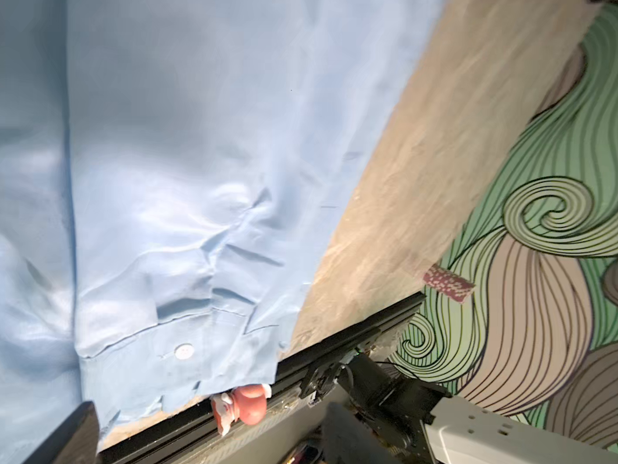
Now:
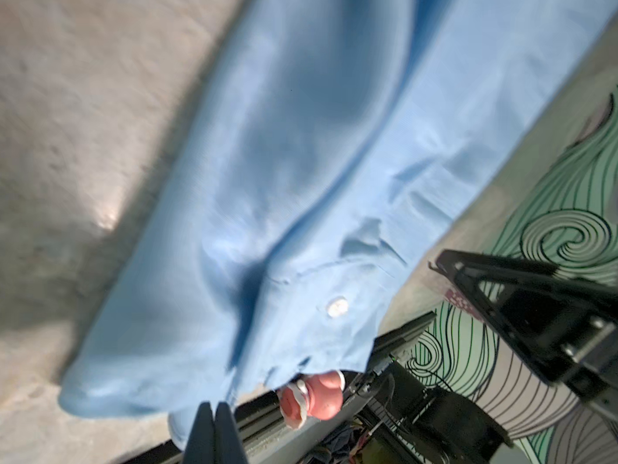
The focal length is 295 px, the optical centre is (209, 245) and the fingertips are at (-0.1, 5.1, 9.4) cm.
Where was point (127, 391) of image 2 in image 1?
out of view
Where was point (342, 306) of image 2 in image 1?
[189, 349]
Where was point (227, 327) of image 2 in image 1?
[61, 390]
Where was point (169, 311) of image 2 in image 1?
out of view
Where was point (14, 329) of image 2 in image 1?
out of view
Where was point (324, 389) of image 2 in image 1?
[246, 399]
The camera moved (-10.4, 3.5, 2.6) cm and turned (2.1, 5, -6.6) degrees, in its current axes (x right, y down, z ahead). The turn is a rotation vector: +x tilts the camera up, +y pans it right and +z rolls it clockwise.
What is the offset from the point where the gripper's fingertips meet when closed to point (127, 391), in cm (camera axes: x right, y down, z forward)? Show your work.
In image 1: out of view, so can't triangulate
Estimated depth ≈ 10.4 cm
Right of the camera ≈ -2.9 cm
Down from the camera ≈ 4.8 cm
From the fingertips = (right, down, depth) − fingertips = (-2.9, 4.8, 10.4) − (-0.1, 5.1, 9.4) = (-2.8, -0.3, 1.0) cm
Is that point where the fingertips would close? maybe
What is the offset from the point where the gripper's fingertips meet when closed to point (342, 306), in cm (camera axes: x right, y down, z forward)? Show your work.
In image 1: (189, 349)
Lens distortion: small
Corrected for the turn = (189, 349) rotated by (-2.1, -5, 6.6) degrees = (150, 358)
Shift in x = 150 − 342 = -192 px
Pixels from centre = 150 − 209 = -59 px
Depth = (focal length × move right − pixels from centre × move ahead) ÷ shift = (295 × (-10.4) − (-59) × 2.6) ÷ (-192) = (-3068 − (-153.4)) ÷ (-192) = -2914.6 ÷ (-192) = 15.2 cm
Right of the camera ≈ 6.9 cm
Down from the camera ≈ 2.9 cm
From the fingertips = (right, down, depth) − fingertips = (6.9, 2.9, 15.2) − (-0.1, 5.1, 9.4) = (7.0, -2.2, 5.8) cm
Is that point where the fingertips would close? no
